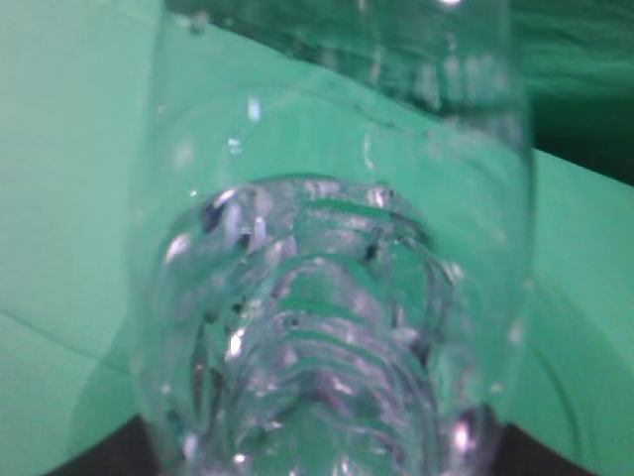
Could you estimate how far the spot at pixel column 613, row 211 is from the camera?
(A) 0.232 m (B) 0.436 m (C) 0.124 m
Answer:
B
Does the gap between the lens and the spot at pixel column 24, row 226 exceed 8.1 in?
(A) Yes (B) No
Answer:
A
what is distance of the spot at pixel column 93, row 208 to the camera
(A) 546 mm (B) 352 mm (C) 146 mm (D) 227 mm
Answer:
B
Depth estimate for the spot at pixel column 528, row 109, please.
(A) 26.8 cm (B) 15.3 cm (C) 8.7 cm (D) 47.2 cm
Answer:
D
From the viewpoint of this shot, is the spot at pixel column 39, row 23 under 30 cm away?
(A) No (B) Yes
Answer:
A
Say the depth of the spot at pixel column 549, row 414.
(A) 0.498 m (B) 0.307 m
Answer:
B
